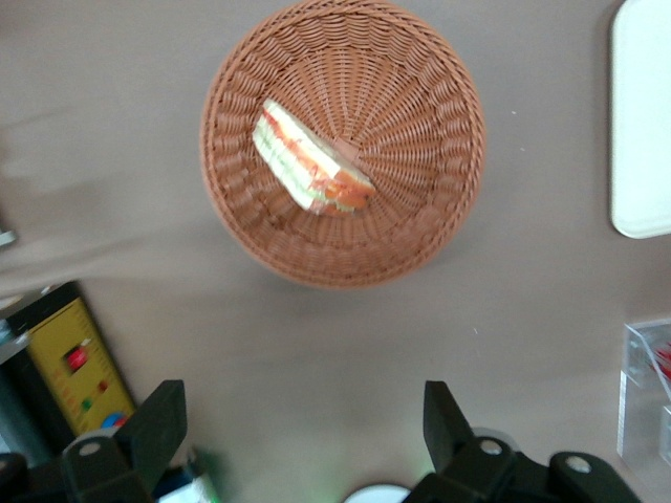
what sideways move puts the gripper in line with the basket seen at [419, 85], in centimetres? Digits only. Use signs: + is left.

-10

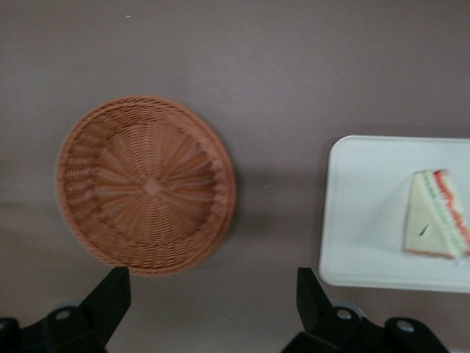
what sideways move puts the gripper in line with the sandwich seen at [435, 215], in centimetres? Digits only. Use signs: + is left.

-33

